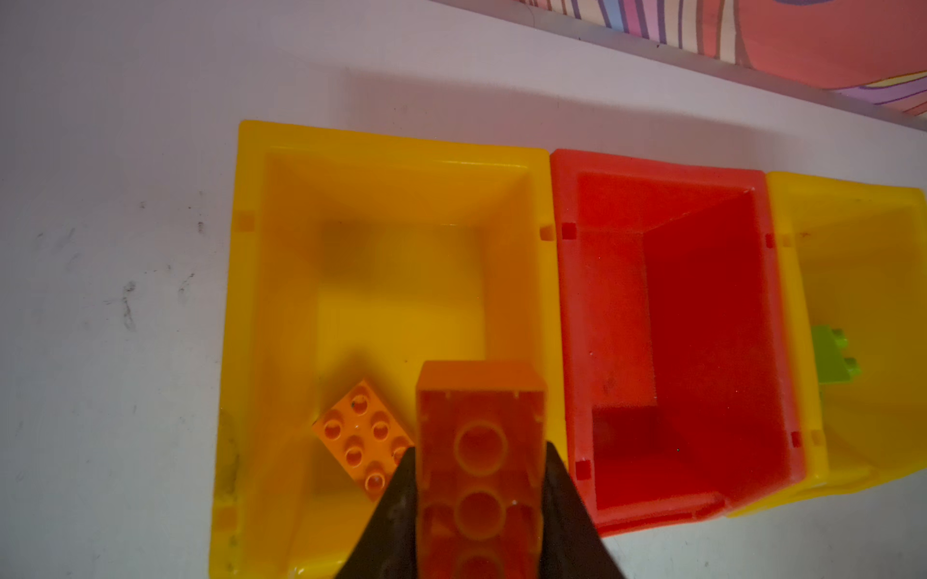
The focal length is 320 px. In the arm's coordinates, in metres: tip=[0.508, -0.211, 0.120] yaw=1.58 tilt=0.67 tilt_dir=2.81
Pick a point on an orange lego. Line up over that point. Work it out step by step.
Orange lego: at (358, 429)
Going straight down, the gripper lands at: (465, 467)
Offset right in the image ≈ -0.034 m
Offset up in the image ≈ -0.007 m (measured parallel to the ground, though from here the point appears above the landing spot)
Image right, in the arm's axes = (cos(yaw), sin(yaw)) = (cos(1.58), sin(1.58)) = (-0.009, 1.000)
Image up, in the arm's axes = (-sin(yaw), cos(yaw)) = (-1.000, -0.009)
Move = offset right × image right + offset up × image up = -0.034 × (-0.009, 1.000) + (-0.007) × (-1.000, -0.009) = (0.007, -0.034) m
New position = tip + move = (0.508, -0.211) + (0.007, -0.034) = (0.515, -0.245) m
Length of the move = √(0.007² + (-0.034)²) = 0.035 m
Lined up before moving (within 0.02 m)? 0.035 ≥ 0.02, so no
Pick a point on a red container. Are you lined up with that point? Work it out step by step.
Red container: at (683, 419)
Going straight down, the gripper lands at: (465, 467)
Offset right in the image ≈ 0.162 m
Offset up in the image ≈ -0.011 m (measured parallel to the ground, though from here the point appears above the landing spot)
Image right, in the arm's axes = (cos(yaw), sin(yaw)) = (cos(1.58), sin(1.58)) = (-0.009, 1.000)
Image up, in the arm's axes = (-sin(yaw), cos(yaw)) = (-1.000, -0.009)
Move = offset right × image right + offset up × image up = 0.162 × (-0.009, 1.000) + (-0.011) × (-1.000, -0.009) = (0.010, 0.162) m
New position = tip + move = (0.508, -0.211) + (0.010, 0.162) = (0.518, -0.049) m
Length of the move = √(0.010² + 0.162²) = 0.162 m
Lined up (within 0.02 m)? 0.162 ≥ 0.02, so no
